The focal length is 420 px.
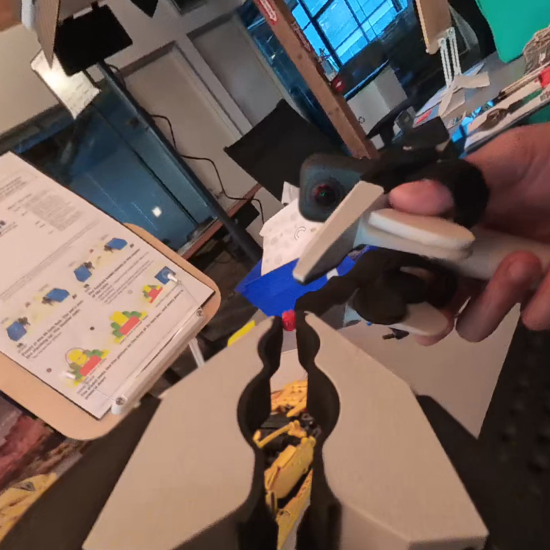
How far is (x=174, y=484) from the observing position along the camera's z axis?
6.9 cm

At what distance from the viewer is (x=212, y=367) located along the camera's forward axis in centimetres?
10.4

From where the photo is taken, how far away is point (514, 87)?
1.043 m

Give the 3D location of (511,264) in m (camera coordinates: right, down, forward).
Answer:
(0.112, -0.003, 0.196)

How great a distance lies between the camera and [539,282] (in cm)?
20.4

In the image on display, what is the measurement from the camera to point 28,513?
0.065 metres

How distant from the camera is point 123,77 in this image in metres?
4.983

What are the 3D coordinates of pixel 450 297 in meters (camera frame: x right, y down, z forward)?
(0.096, 0.014, 0.224)

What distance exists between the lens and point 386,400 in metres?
0.090

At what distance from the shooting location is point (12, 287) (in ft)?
2.164

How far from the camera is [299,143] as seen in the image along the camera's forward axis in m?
1.813

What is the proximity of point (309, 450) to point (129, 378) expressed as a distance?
34.9 centimetres

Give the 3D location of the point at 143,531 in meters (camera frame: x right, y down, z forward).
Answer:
(-0.021, 0.041, 0.060)
